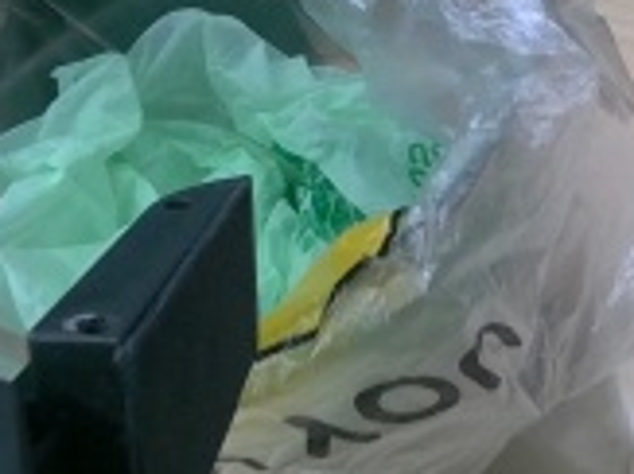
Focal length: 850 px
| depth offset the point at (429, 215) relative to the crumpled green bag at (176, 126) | -10 centimetres |
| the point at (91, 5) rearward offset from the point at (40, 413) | 17 centimetres |
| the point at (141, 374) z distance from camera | 7 centimetres |
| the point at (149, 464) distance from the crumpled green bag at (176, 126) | 18 centimetres |
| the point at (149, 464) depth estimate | 7 centimetres |
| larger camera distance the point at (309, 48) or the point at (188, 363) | The point at (309, 48) |
